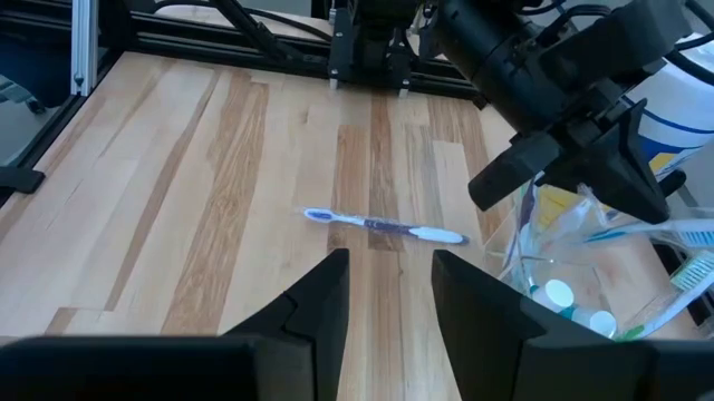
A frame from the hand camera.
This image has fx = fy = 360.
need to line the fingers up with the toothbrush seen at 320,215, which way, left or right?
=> left
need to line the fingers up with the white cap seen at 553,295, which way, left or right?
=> right
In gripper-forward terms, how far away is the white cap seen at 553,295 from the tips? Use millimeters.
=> 135
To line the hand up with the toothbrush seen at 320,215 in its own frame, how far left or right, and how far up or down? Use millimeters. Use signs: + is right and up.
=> -50, -98
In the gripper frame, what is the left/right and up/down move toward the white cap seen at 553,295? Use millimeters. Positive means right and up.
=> 139, -107
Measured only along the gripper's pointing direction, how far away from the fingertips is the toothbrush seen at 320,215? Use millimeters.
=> 269
